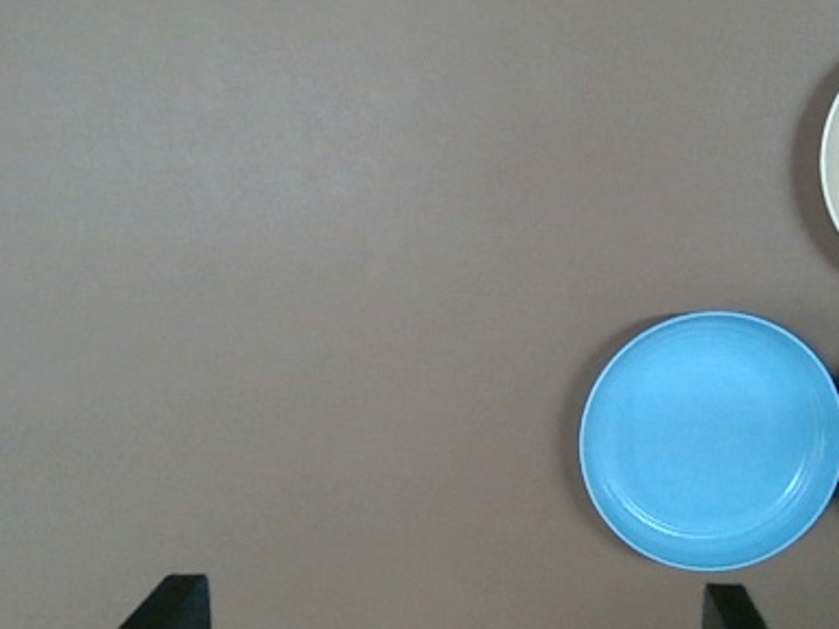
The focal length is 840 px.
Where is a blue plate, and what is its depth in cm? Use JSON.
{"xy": [712, 422], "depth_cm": 63.7}
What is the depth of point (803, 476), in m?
0.635
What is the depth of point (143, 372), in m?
0.646
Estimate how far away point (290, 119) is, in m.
0.623
